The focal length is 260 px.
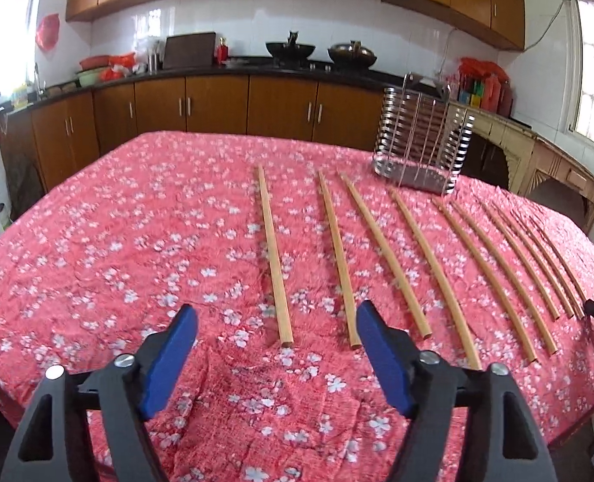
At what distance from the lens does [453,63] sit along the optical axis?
1.466 metres

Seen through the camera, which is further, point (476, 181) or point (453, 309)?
point (476, 181)

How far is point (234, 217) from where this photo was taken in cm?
23.7

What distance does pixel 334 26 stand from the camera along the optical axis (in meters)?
1.413

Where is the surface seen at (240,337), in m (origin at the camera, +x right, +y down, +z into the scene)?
(-0.031, 0.055, 0.141)

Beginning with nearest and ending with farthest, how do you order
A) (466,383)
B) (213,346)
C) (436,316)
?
1. (466,383)
2. (213,346)
3. (436,316)

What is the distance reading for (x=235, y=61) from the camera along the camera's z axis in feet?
4.967

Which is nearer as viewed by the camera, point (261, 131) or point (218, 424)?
point (218, 424)

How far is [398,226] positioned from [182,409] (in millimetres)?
248

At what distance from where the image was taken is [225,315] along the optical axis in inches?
5.97

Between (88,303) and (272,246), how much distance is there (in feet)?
0.477

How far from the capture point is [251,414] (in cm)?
10.5

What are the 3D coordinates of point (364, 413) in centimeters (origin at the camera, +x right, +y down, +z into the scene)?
(3.6, 8.7, 11.1)

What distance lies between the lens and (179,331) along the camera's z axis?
0.089 m

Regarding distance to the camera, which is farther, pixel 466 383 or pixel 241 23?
pixel 241 23

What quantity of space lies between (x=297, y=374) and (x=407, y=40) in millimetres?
2193

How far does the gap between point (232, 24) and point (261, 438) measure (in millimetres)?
2168

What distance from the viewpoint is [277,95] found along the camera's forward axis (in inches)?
50.13

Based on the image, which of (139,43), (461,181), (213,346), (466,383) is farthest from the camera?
(139,43)

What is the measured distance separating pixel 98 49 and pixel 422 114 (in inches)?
106.04

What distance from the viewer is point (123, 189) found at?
10.23 inches

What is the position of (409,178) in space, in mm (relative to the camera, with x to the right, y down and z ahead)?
(163, -89, 351)

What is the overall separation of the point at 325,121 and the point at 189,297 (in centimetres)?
140.1
